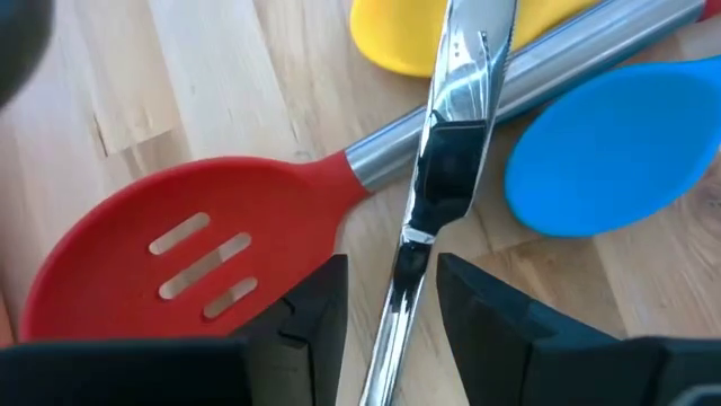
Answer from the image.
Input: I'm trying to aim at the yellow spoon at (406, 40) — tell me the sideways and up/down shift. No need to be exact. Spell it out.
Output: zero centimetres to the right, seven centimetres up
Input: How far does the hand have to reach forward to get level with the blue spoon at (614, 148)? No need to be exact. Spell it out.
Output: one centimetre
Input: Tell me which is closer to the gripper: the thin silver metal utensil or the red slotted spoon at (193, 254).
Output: the thin silver metal utensil
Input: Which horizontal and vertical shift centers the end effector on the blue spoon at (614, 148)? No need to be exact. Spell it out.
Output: six centimetres to the right, four centimetres up
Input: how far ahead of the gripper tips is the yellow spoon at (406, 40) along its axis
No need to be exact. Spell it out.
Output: three centimetres
